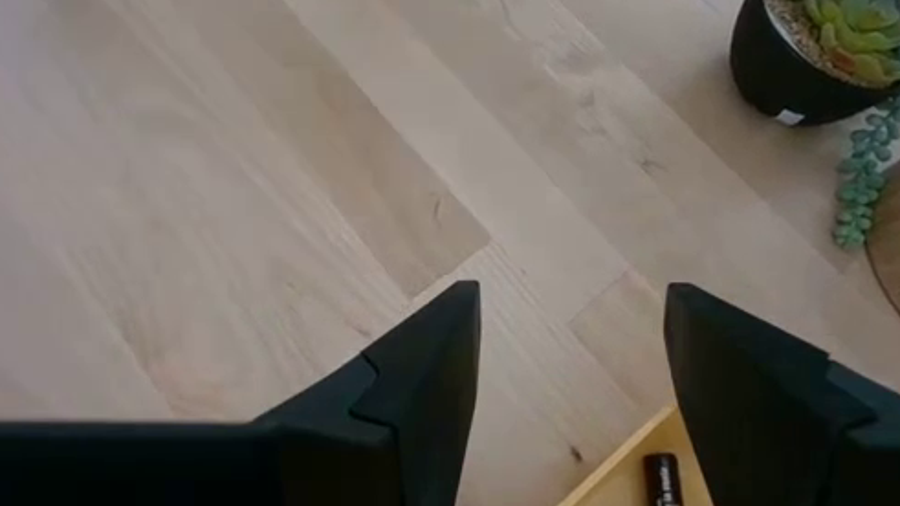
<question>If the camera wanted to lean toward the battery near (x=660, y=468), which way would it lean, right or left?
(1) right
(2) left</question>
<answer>1</answer>
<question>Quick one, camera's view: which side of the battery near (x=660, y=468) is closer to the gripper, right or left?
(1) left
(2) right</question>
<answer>1</answer>
